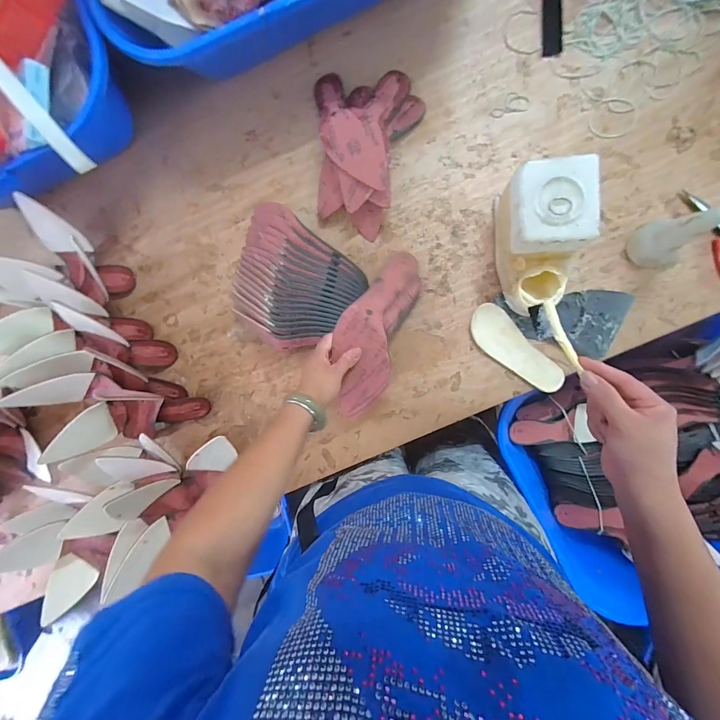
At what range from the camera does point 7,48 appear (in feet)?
1.530

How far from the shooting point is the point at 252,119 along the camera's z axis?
0.647m

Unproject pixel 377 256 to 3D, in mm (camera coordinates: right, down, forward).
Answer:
(31, -185, 620)

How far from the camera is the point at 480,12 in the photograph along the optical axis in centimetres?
59.3

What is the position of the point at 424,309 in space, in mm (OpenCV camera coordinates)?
(115, -90, 609)

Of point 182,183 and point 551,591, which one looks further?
point 182,183

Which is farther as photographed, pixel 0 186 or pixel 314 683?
pixel 0 186

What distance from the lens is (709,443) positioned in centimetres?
70.7

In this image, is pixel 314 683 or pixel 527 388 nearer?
pixel 314 683

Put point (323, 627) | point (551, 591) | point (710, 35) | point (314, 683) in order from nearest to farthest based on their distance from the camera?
point (314, 683)
point (323, 627)
point (551, 591)
point (710, 35)

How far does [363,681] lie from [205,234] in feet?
2.316

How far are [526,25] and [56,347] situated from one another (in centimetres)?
97.5

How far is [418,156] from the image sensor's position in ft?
2.012

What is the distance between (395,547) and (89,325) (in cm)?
60.8

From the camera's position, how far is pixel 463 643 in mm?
185

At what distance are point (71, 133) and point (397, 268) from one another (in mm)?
532

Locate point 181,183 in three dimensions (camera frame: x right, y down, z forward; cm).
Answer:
(-35.3, -34.9, 68.3)

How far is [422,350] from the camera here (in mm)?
617

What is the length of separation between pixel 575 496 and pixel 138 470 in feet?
2.850

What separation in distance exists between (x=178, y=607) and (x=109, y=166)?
80.7 cm

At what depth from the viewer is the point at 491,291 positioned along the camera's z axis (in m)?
0.597

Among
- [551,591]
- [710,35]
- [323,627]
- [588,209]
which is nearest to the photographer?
[323,627]

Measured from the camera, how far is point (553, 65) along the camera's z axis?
0.576 meters
